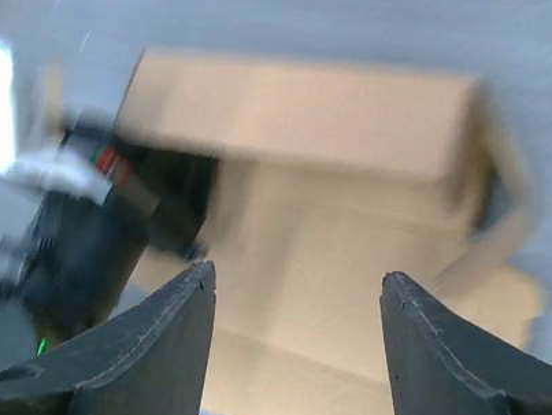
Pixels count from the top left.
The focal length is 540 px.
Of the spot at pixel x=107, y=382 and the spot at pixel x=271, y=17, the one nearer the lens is the spot at pixel x=107, y=382.
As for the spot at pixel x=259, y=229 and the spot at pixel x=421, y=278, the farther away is the spot at pixel x=259, y=229.
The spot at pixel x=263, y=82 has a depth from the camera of 0.243 m.
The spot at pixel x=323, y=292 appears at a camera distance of 0.324 m.
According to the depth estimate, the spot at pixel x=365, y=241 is 0.317 m from the camera.
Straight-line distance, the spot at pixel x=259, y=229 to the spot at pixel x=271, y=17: 0.145 m.
